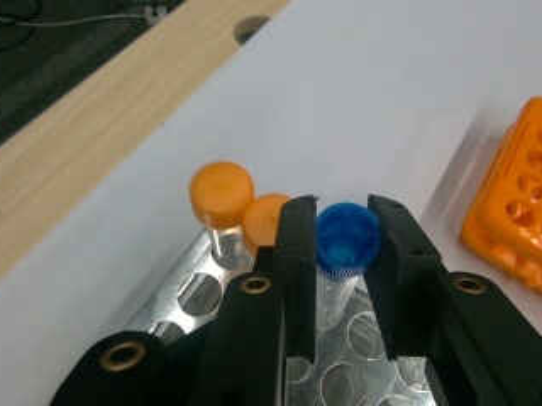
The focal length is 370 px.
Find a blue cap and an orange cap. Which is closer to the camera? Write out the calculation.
Blue cap: pixel (348, 224), depth ≈ 9.4 cm
Orange cap: pixel (222, 186), depth ≈ 11.7 cm
Comparison: 9.4 < 11.7
Closer: blue cap
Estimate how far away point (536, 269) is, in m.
0.23
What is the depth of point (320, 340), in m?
0.15
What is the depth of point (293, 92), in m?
0.30
